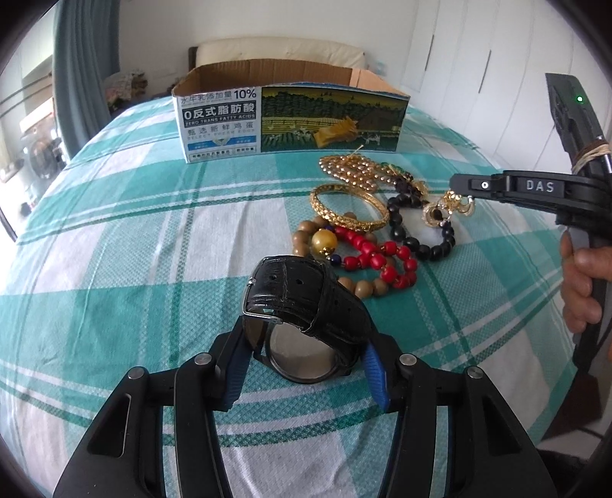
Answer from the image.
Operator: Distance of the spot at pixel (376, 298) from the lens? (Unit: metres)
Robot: 0.142
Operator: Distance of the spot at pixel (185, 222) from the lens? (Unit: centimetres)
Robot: 16.9
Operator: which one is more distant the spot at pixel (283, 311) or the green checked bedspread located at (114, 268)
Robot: green checked bedspread located at (114, 268)
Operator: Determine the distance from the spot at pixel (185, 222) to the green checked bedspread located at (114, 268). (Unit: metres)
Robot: 0.069
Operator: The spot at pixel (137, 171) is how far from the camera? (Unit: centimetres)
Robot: 21.7
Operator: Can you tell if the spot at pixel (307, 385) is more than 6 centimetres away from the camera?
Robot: Yes
